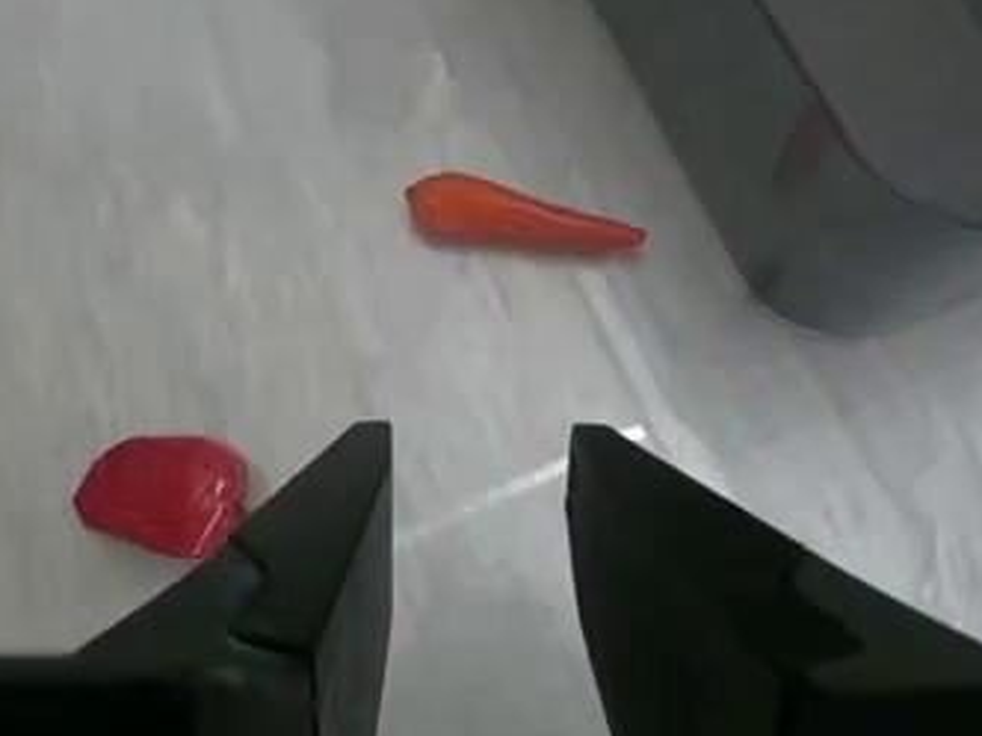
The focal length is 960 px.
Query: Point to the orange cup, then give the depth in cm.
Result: There isn't an orange cup in this view.
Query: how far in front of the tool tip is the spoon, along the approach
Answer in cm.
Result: I can't spot any spoon.
